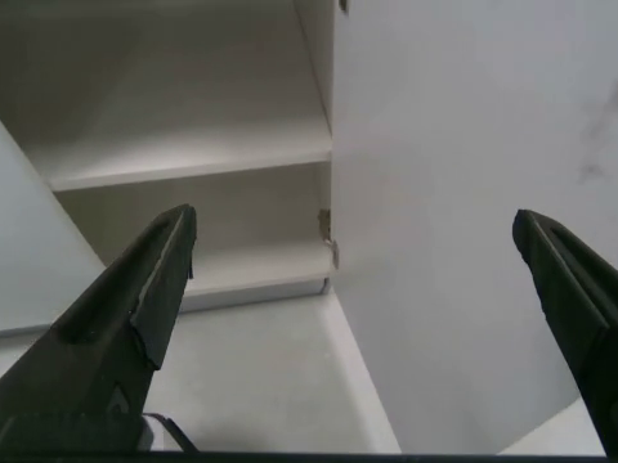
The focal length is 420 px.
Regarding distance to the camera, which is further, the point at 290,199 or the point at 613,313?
the point at 290,199

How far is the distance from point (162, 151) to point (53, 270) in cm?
30.9

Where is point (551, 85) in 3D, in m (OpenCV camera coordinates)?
(0.107, -0.065, 0.181)

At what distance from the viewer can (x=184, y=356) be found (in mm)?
782

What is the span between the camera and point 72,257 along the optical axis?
26.74 inches

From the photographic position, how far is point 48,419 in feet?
0.204

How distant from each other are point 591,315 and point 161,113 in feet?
2.045

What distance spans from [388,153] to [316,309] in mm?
488

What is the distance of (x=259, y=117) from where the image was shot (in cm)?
60.1

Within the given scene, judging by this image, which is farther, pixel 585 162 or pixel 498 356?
pixel 498 356

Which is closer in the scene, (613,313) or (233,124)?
(613,313)

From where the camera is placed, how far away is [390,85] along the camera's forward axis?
34.6cm

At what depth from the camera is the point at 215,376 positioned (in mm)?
760

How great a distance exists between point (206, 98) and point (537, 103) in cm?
52.9

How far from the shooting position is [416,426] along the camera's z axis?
20.06 inches

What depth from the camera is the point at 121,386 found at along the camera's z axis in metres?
0.081

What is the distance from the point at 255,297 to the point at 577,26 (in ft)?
2.410

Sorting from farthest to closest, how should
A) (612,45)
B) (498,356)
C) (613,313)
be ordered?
(498,356), (612,45), (613,313)

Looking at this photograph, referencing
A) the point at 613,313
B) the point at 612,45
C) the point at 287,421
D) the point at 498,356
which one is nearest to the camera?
the point at 613,313

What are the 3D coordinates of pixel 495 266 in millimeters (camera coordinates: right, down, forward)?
(117, 22, 261)

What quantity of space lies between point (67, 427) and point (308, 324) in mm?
758

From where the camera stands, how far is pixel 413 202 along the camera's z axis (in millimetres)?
359

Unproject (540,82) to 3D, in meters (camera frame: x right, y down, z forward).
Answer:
(0.105, -0.068, 0.186)
